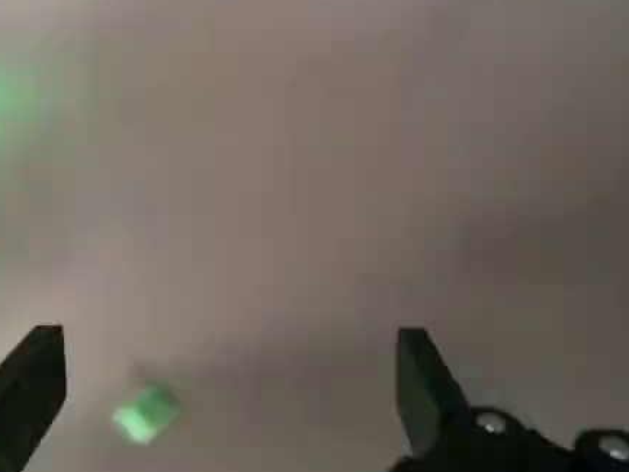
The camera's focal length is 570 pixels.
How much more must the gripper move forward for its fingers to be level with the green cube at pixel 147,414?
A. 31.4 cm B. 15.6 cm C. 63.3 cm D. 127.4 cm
B
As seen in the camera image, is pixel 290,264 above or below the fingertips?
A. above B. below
A
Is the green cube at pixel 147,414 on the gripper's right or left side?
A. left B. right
A
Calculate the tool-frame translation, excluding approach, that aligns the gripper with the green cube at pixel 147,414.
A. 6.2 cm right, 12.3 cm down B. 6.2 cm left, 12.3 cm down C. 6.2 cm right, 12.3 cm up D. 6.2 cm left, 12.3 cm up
B
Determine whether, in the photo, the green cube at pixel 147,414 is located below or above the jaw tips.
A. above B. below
B
